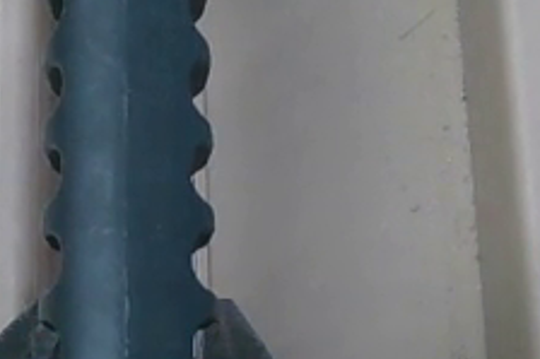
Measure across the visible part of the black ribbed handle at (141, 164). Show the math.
Physical span ≈ 1.8 cm
Endpoints: (54, 166), (204, 164)
Apparent span = √((204 − 54)² + (166 − 164)²) = 150 px
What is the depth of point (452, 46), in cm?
17.6
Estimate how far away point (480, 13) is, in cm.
17.1
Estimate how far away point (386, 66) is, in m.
0.176
